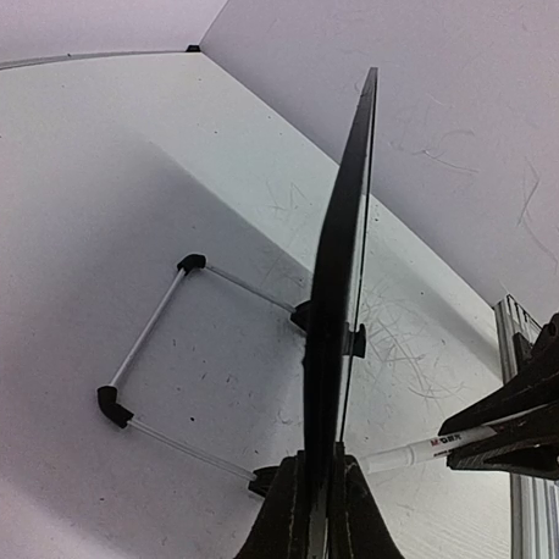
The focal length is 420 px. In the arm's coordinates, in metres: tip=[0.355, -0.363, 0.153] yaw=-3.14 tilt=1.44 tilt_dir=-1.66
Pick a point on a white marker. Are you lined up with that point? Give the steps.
White marker: pixel (435, 448)
Spot straight below the gripper: (152, 554)
Offset right in the image ≈ 0.081 m
Offset up in the image ≈ 0.043 m
Image right, in the arm's axes = (cos(yaw), sin(yaw)) = (cos(-3.14), sin(-3.14)) = (-1.000, -0.002)
Image up, in the arm's axes = (-sin(yaw), cos(yaw)) = (0.002, -1.000)
Move = offset right · image right + offset up · image up = 0.081 · (-1.000, -0.002) + 0.043 · (0.002, -1.000) = (-0.081, -0.043) m
Goal = tip + move = (0.355, -0.363) + (-0.081, -0.043) = (0.274, -0.406) m
Distance to move = √((-0.081)² + (-0.043)²) = 0.092 m
Lined up (within 0.02 m)? 0.092 ≥ 0.02, so no
